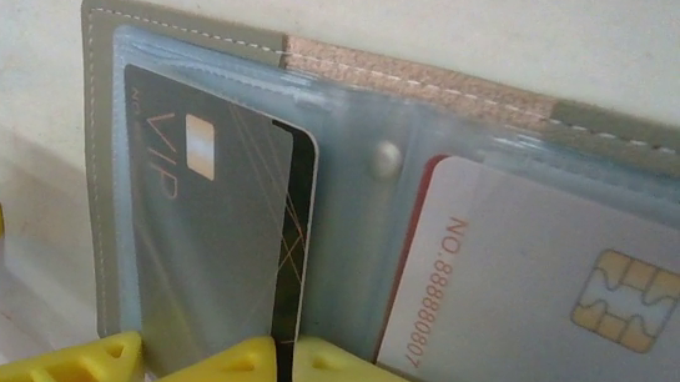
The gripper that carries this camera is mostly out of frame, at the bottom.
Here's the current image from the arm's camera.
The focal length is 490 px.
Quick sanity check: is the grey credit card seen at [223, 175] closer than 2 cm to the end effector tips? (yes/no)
no

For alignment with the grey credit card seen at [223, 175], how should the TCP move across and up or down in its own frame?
left: 1.3 cm, up: 2.8 cm

